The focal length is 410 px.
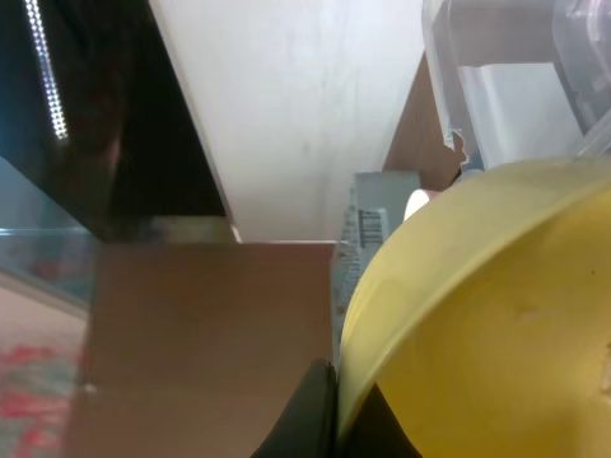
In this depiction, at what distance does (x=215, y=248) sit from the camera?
1.267 metres

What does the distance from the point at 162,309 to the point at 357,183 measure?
2.594 feet

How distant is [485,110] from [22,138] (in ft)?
3.260

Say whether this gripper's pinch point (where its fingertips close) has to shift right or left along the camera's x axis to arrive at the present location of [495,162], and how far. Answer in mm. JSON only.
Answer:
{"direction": "right", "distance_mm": 101}

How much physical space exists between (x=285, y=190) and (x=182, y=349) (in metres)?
0.526

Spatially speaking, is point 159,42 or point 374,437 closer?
point 374,437

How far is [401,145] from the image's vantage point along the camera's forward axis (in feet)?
2.393

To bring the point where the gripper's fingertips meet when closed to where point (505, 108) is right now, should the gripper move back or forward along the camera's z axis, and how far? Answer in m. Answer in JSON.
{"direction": "forward", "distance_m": 0.146}

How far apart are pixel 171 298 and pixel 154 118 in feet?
1.883

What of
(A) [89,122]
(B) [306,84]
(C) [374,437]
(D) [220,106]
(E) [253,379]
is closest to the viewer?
(C) [374,437]

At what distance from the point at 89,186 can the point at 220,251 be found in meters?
0.385

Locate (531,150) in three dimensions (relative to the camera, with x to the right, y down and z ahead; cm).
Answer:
(13.1, -4.5, 22.9)

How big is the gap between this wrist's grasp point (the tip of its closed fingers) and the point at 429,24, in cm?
24.9

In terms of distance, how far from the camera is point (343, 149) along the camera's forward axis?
33.87 inches

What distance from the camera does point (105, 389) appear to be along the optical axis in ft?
3.675

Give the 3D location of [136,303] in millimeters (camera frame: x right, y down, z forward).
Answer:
(-472, 210, 1203)

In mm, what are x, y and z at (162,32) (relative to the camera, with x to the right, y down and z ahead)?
(-206, -284, 611)

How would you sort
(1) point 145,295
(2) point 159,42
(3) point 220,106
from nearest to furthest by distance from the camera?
(2) point 159,42 → (3) point 220,106 → (1) point 145,295

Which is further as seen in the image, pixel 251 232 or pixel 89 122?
pixel 251 232

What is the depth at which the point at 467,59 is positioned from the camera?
0.834 ft

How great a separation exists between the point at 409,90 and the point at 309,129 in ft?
0.668

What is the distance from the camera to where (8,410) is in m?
1.630

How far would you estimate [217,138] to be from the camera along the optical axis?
83.7 centimetres

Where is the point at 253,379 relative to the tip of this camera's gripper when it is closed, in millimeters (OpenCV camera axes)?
(-142, 368, 1021)

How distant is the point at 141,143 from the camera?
35.66 inches

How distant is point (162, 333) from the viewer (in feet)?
3.831
